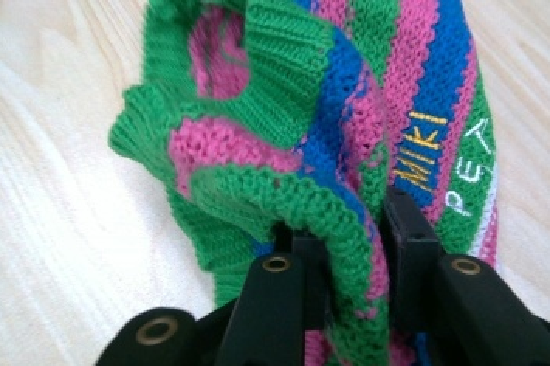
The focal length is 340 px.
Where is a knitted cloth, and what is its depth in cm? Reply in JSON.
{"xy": [361, 117], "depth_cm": 8.4}
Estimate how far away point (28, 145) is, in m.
0.138
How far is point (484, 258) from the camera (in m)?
0.103
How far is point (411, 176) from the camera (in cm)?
10.4
